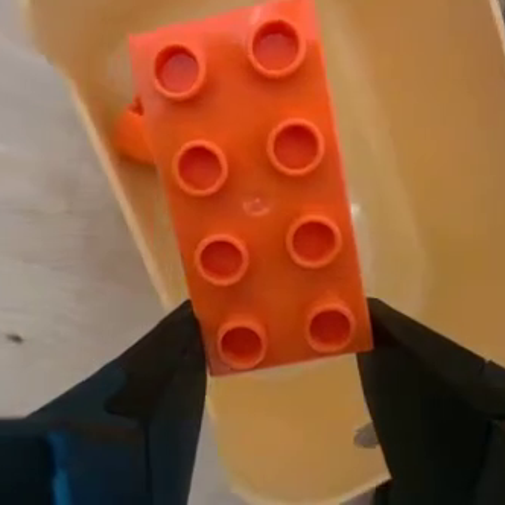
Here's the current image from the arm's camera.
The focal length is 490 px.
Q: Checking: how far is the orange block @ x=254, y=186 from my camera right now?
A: Looks like 8.2 centimetres.
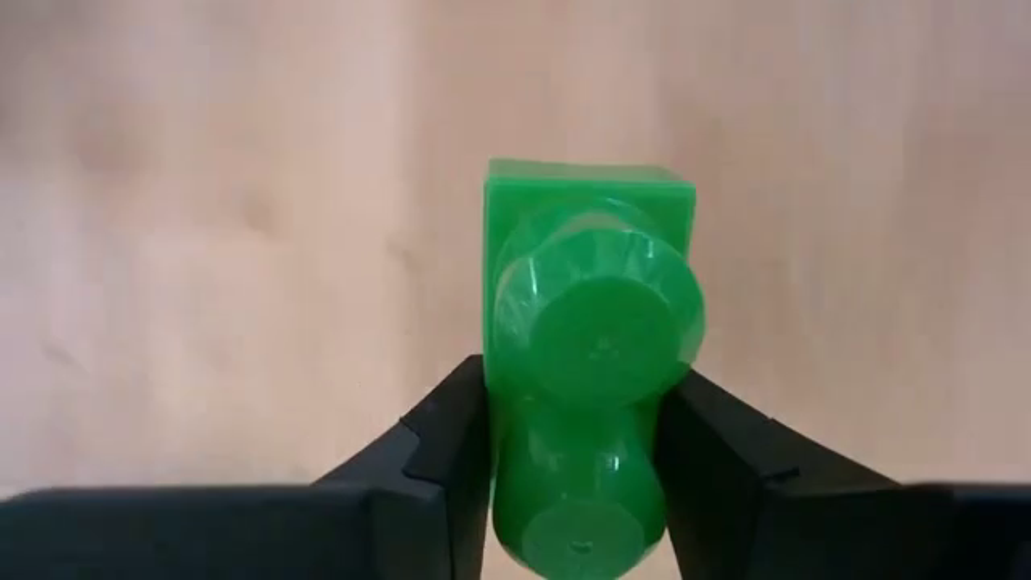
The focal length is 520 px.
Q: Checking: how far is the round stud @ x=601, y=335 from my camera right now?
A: Looks like 7.2 centimetres.
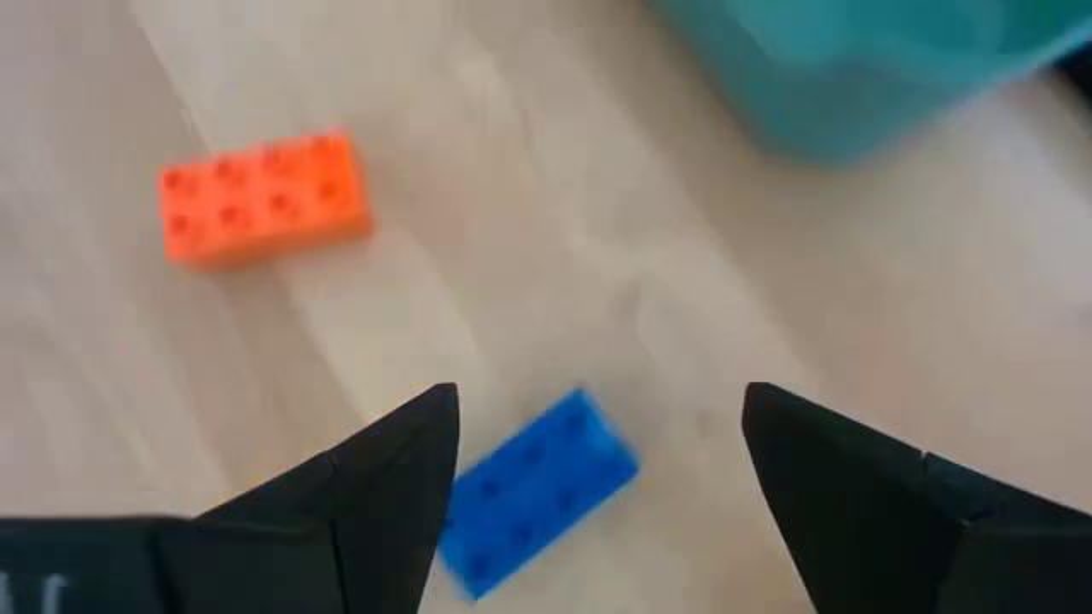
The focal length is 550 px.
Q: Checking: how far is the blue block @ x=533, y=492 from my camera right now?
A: Looks like 16.3 centimetres.
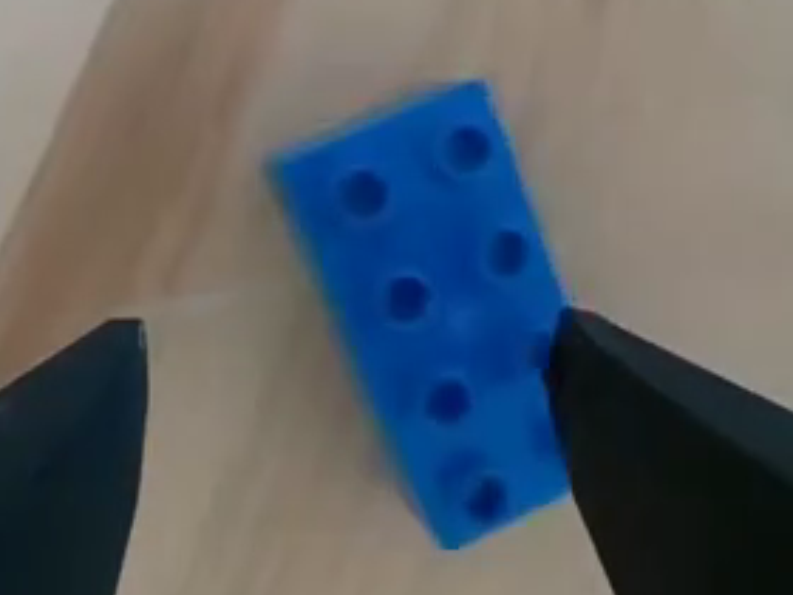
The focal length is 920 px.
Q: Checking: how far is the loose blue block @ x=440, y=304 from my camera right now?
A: Looks like 13.5 centimetres.
